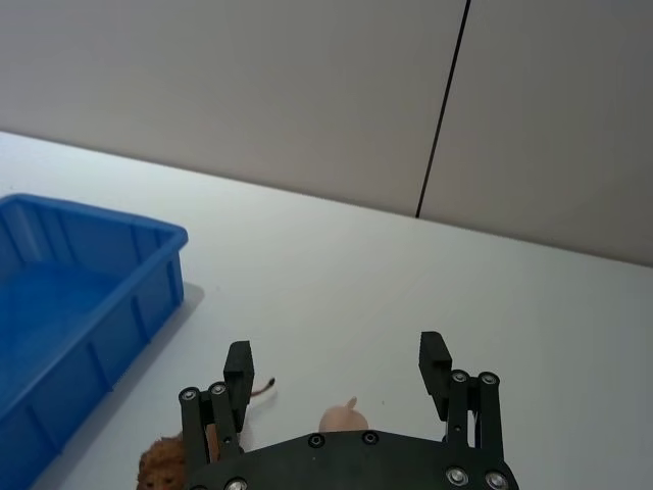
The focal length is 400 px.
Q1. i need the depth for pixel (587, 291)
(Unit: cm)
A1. approximately 43.3 cm

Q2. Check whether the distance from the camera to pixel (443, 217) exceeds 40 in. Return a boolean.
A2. false

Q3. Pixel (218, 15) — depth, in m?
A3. approximately 0.476 m

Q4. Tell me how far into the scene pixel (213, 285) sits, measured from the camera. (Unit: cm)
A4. approximately 39.2 cm

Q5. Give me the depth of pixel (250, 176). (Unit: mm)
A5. approximately 583 mm

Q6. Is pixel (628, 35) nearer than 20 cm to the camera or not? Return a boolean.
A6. false

